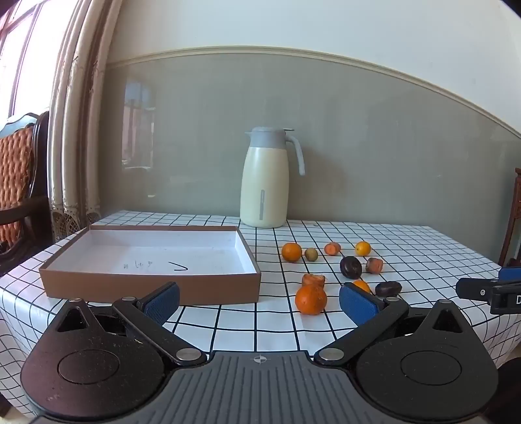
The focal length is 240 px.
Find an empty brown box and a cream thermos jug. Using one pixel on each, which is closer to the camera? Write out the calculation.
Empty brown box: at (153, 261), depth ≈ 40.8 cm
Cream thermos jug: at (265, 178), depth ≈ 62.1 cm
Compare the depths: 40.8 < 62.1
Answer: empty brown box
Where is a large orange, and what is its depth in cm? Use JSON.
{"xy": [310, 299], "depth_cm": 29.1}
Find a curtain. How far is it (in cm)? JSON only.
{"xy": [75, 130], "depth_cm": 57.6}
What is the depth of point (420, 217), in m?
0.786
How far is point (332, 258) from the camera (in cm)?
48.5
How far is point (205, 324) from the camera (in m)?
0.271
